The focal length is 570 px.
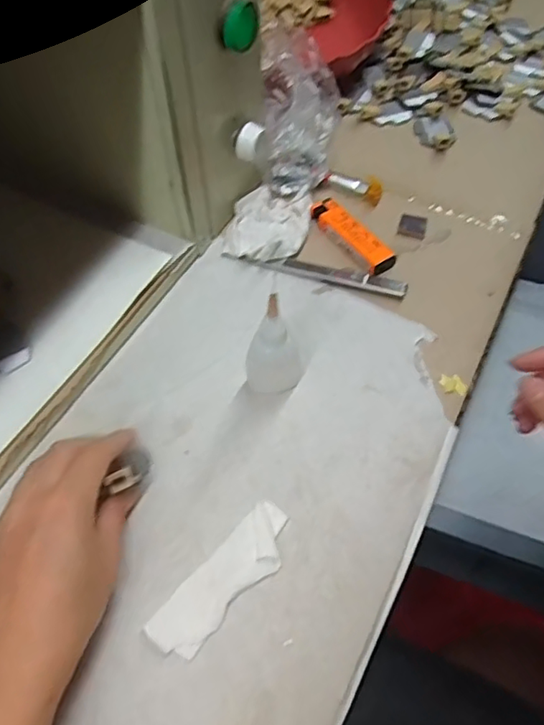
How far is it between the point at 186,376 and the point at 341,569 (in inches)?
6.25

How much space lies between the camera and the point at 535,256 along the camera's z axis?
0.70 metres

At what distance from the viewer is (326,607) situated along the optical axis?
0.30 meters

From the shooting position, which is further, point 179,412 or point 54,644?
point 179,412

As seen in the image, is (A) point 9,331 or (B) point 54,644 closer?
(B) point 54,644

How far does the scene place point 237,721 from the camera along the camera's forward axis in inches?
10.78

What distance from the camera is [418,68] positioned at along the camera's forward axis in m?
0.57

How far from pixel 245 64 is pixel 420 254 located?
18.9 centimetres

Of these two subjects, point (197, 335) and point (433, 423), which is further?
point (197, 335)

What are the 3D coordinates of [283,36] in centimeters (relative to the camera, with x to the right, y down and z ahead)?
(0.9, -26.0, 45.7)

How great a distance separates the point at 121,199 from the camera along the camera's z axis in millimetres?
439

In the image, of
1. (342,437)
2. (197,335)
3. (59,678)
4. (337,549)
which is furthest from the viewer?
(197,335)

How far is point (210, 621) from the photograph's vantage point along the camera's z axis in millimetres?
297

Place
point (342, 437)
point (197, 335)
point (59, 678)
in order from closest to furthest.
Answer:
point (59, 678)
point (342, 437)
point (197, 335)

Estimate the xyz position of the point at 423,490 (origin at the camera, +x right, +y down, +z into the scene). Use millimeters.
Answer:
(90, 76, 340)

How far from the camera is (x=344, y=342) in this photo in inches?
15.68

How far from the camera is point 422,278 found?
1.422 feet

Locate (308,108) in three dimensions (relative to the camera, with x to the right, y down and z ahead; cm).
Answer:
(3.0, -20.5, 46.3)

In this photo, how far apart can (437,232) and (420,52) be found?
0.24m

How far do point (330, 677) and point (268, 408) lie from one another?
15.6 cm

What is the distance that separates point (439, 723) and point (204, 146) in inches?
16.12

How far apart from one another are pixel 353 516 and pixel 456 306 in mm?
180

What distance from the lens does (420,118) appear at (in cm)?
53.7
